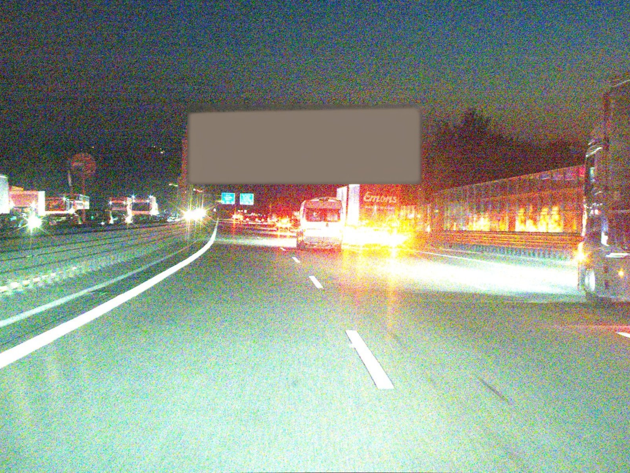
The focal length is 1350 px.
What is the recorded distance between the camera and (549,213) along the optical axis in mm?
65949

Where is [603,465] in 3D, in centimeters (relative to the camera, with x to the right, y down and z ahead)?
(181, 142, 844)

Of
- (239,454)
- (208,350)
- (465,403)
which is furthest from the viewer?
(208,350)

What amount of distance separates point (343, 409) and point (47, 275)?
1530cm

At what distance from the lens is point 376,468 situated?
840cm

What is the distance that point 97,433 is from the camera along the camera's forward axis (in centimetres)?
954

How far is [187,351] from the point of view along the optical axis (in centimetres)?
1541

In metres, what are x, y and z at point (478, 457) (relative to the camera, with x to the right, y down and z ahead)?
(1.04, 1.40, 8.61)

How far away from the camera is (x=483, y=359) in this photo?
1481 centimetres

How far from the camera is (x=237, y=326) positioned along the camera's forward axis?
19090 millimetres

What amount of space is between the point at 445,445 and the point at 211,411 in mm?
2323

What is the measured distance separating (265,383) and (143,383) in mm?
1127

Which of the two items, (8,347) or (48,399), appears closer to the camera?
(48,399)

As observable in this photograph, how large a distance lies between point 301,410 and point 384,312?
1149 cm

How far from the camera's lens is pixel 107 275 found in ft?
102

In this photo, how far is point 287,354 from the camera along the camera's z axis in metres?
15.1

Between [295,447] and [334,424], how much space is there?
46.6 inches

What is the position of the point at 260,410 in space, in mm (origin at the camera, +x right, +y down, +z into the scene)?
(-435, 1373, 10714)

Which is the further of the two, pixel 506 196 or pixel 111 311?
pixel 506 196

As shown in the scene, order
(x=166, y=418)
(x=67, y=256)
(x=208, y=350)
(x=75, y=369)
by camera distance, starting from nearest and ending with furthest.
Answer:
(x=166, y=418)
(x=75, y=369)
(x=208, y=350)
(x=67, y=256)

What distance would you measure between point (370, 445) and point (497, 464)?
1.04m

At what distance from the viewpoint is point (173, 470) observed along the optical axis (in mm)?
8158

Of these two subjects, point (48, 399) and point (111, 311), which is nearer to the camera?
point (48, 399)
